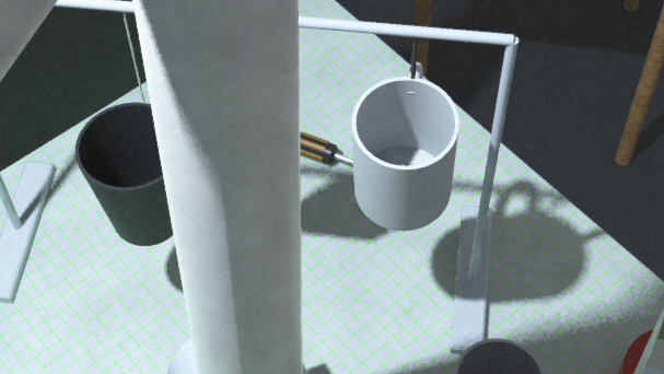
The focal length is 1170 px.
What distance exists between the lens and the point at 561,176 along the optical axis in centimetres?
211.1

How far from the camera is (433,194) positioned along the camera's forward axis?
91.4 cm

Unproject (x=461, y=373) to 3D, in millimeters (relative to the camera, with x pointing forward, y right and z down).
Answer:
(1021, 112, 161)

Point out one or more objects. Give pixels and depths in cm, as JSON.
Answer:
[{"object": "cup", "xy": [127, 162], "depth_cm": 101.4}, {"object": "mug", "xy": [404, 138], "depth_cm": 97.8}, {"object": "screwdriver", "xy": [321, 150], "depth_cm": 120.2}]

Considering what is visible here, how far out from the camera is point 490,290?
113.2 cm

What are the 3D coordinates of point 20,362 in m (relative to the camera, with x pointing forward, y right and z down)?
(1.094, -0.291, 0.164)

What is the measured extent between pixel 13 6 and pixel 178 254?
34.7 centimetres

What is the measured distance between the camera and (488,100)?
2.211 m

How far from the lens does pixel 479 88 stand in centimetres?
222.8

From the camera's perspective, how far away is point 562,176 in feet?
6.925

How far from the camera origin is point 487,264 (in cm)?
113.6

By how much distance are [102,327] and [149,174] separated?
17.6 centimetres

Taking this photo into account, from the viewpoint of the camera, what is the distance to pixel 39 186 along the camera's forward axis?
3.909ft
